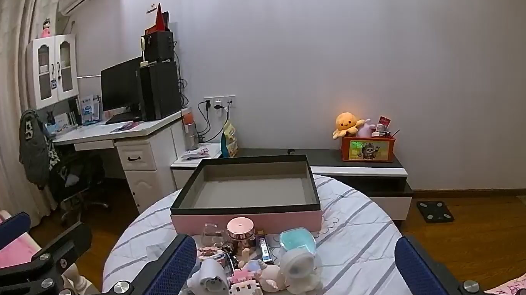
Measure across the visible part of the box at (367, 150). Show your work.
Actual span ≈ 14.9 cm
Endpoints: (367, 161), (368, 137)
Apparent span = √((368 - 367)² + (161 - 137)²) = 24 px
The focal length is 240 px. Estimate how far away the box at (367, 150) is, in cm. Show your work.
Distance = focal length · actual span / apparent span = 240 · 14.9 / 24 = 149.0 cm
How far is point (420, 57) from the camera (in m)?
1.314
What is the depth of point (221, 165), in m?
0.603
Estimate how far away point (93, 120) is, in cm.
164.0
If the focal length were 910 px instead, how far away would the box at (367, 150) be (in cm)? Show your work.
Distance = focal length · actual span / apparent span = 910 · 14.9 / 24 = 565.0 cm
